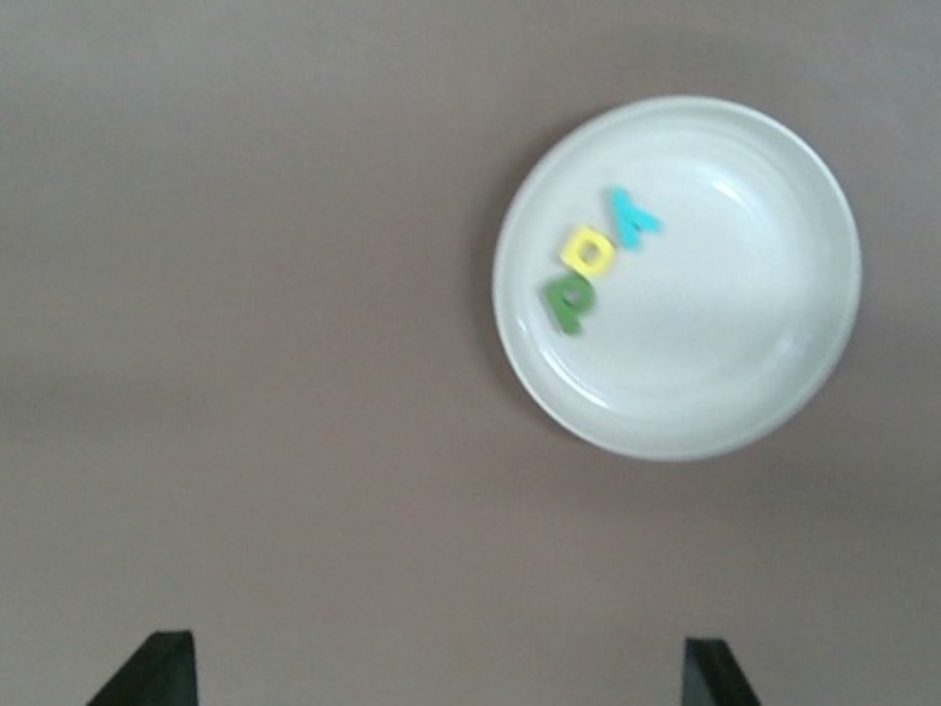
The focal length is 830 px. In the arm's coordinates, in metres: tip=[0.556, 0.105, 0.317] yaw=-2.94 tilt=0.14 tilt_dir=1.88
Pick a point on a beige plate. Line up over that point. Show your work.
Beige plate: pixel (743, 317)
Spot straight below the gripper: (468, 320)
Error right in the picture ≈ 0.156 m
Error up in the picture ≈ 0.001 m
Picture right, in the arm's axes = (cos(yaw), sin(yaw)) = (cos(-2.94), sin(-2.94)) = (-0.980, -0.200)
Picture up, in the arm's axes = (-sin(yaw), cos(yaw)) = (0.200, -0.980)
Move = error right × picture right + error up × picture up = 0.156 × (-0.980, -0.200) + 0.001 × (0.200, -0.980) = (-0.153, -0.032) m
Goal = tip + move = (0.556, 0.105) + (-0.153, -0.032) = (0.403, 0.073) m
Distance to move = √((-0.153)² + (-0.032)²) = 0.156 m
Lined up before the move (within 0.02 m)? 0.156 ≥ 0.02, so no
